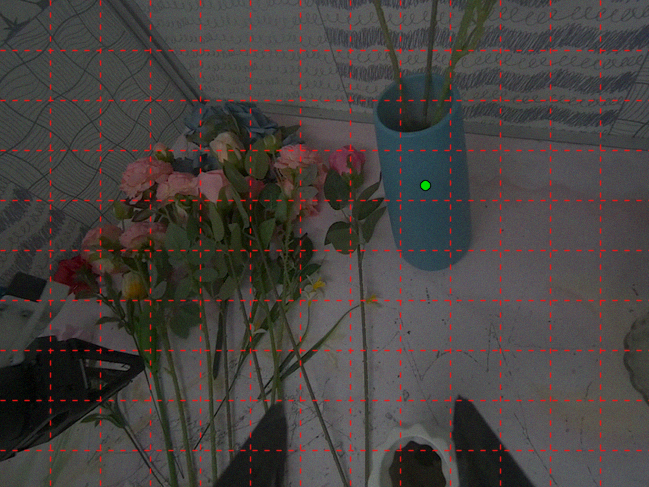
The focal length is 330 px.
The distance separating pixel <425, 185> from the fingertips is 22.3 centimetres.
